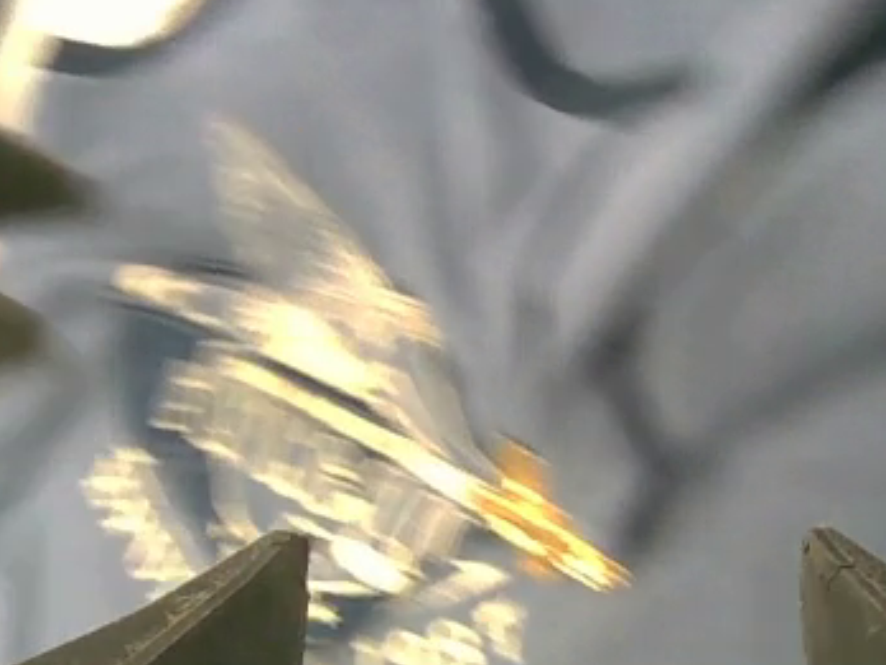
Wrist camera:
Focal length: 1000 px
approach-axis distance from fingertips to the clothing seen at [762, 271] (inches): 3.8
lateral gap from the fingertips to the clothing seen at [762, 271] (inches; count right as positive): 1.8
